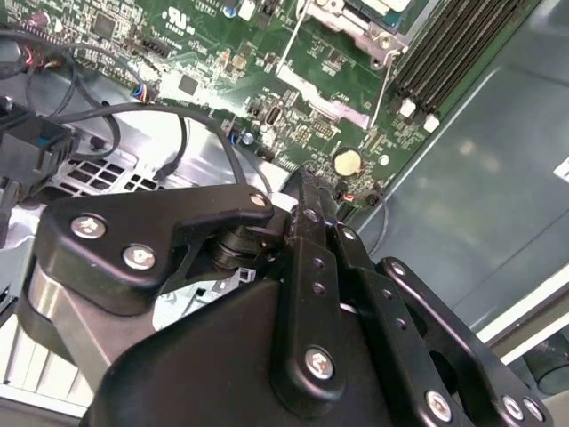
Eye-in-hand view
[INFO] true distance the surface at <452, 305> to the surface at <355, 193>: 0.126 metres
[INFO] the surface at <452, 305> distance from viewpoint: 0.171 metres
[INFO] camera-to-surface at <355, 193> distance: 0.278 metres
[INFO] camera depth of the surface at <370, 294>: 0.092 metres
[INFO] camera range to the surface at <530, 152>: 0.171 metres
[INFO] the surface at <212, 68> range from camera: 0.228 metres
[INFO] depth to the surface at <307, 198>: 0.136 metres
